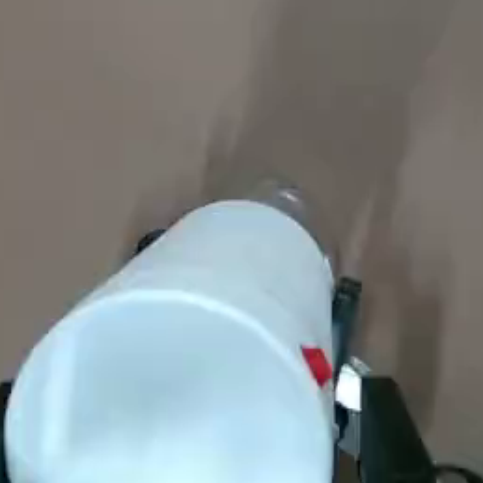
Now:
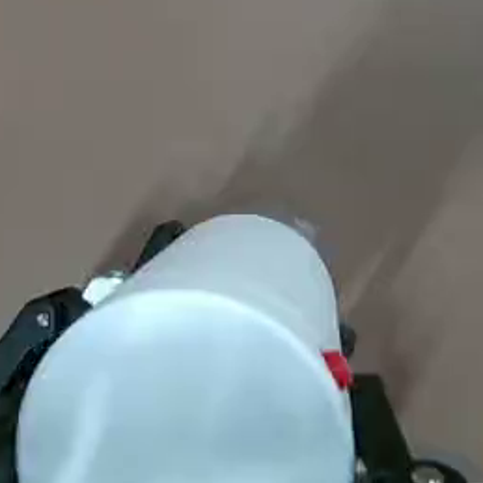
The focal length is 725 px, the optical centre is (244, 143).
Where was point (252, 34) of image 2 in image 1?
[180, 26]
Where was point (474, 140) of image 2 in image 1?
[423, 57]
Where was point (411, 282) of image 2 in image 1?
[407, 213]
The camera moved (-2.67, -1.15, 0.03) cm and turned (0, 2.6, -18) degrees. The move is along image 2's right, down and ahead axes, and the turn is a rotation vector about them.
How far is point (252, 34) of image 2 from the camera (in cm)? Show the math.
In image 1: (180, 26)
Lens distortion: small
Corrected for the turn = (180, 26) rotated by (0, -2.6, 18) degrees = (187, 6)
Shift in x = 187 - 252 = -65 px
Pixels from centre = 187 - 244 = -57 px
Depth = (focal length × move right - pixels from centre × move ahead) / shift = (725 × (-2.67) - (-57) × 0.03) / (-65) = (-1935.75 - (-1.71)) / (-65) = -1934.04 / (-65) = 29.8 cm
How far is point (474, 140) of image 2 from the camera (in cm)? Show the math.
In image 1: (423, 57)
Lens distortion: small
Corrected for the turn = (423, 57) rotated by (0, -2.6, 18) degrees = (407, 112)
Shift in x = 407 - 474 = -67 px
Pixels from centre = 407 - 244 = 163 px
Depth = (focal length × move right - pixels from centre × move ahead) / shift = (725 × (-2.67) - 163 × 0.03) / (-67) = (-1935.75 - 4.89) / (-67) = -1940.64 / (-67) = 29.0 cm
